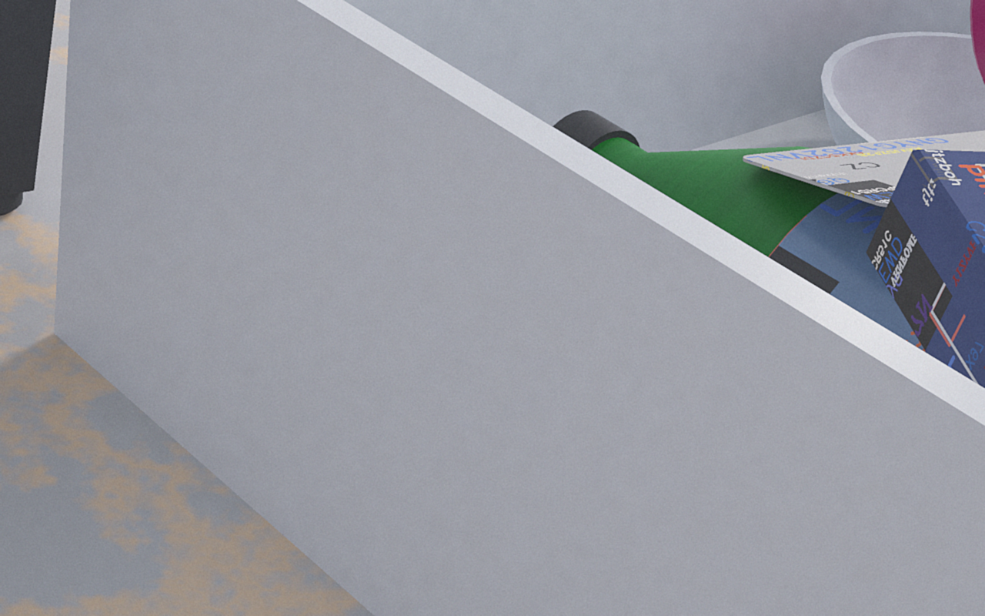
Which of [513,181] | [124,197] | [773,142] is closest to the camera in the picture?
[513,181]

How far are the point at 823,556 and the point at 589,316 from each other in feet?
0.192

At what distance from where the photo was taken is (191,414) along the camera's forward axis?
0.439m

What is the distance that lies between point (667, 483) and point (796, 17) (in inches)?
12.71

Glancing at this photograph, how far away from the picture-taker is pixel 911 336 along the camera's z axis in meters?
0.417

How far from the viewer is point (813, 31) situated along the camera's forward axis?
2.075 feet

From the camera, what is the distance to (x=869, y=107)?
621 millimetres

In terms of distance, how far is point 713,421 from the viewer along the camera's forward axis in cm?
31.9

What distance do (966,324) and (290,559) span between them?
0.152 m

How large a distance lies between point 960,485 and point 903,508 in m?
0.012

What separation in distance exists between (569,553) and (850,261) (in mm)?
116

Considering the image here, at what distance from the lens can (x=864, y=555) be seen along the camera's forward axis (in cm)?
30.2

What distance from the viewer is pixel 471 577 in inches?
14.87

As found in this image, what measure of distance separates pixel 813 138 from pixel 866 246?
0.212 m

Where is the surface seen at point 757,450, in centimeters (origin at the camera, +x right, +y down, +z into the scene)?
(4.3, 2.3, 31.3)

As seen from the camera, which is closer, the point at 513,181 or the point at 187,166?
the point at 513,181

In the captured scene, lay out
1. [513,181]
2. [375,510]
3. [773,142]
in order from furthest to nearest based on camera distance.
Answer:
1. [773,142]
2. [375,510]
3. [513,181]

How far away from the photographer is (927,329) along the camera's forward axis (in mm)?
375

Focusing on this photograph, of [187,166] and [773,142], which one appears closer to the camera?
[187,166]

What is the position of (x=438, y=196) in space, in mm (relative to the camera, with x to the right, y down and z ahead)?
(-10, -20, 355)

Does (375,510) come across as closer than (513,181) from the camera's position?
No

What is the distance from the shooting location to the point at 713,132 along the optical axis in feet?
2.036

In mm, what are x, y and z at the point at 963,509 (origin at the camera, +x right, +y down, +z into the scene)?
(70, 30, 286)
